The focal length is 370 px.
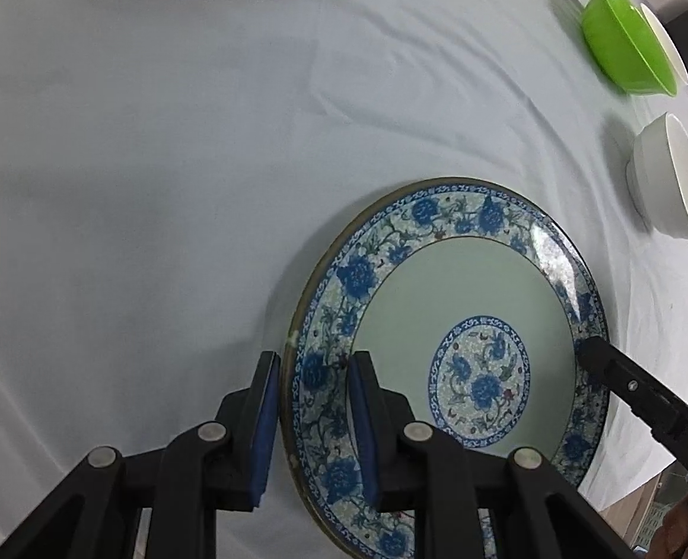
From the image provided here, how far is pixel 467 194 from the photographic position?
15.0cm

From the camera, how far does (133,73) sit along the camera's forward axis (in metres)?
0.124

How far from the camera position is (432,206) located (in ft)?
0.475

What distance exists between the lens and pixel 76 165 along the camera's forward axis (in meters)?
0.117

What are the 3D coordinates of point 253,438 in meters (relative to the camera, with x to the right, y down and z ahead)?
(-0.020, 0.036, 0.074)

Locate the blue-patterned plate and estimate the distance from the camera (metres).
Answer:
[465,330], 0.149 metres

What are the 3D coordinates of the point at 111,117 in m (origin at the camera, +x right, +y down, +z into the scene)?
(-0.100, -0.069, 0.121)

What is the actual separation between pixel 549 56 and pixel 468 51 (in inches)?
3.65

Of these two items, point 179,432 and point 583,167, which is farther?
point 583,167

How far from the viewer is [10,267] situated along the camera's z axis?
106 millimetres

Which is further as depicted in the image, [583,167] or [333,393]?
[583,167]

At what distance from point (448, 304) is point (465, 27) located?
0.576ft

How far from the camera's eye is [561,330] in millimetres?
164

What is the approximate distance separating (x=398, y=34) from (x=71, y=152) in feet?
0.579

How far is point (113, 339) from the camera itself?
0.397 feet

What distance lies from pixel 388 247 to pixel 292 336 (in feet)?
0.164

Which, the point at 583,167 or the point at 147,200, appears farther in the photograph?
the point at 583,167

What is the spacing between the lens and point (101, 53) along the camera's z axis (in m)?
0.118
